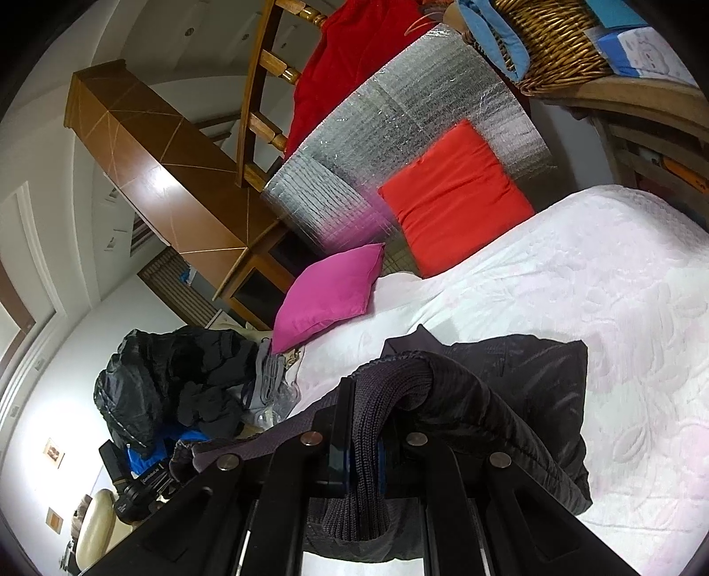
<question>Quick sanity check: the surface at column 447, row 199 more than 10 inches out from the camera?</question>
<answer>Yep.</answer>
<question>How far is the surface at column 275, row 285 from me, looking through this camera? No need to be exact.</question>
<answer>40 inches.</answer>
<question>Not the pixel distance, the real one: how far is the surface at column 278, row 421 from the surface at column 579, row 236? No need to be exact.</question>
<answer>36 inches.</answer>
<question>Tell me the distance from the viewpoint to the surface at column 579, row 236. No need to be exact.</question>
<answer>15 inches.</answer>
<question>Give me the range from the camera to the surface at column 278, row 421. No need to be exact.</question>
<answer>30 inches.</answer>
<question>whats closer to the camera the surface at column 523, row 313 or the surface at column 342, row 477</question>
<answer>The surface at column 342, row 477.</answer>
<question>The surface at column 275, row 285 to the surface at column 523, row 313, how far? No need to be exact.</question>
<answer>35 inches.</answer>
<question>I'm checking: the surface at column 306, row 485 further than 1 inch from the camera?</question>
<answer>Yep.</answer>
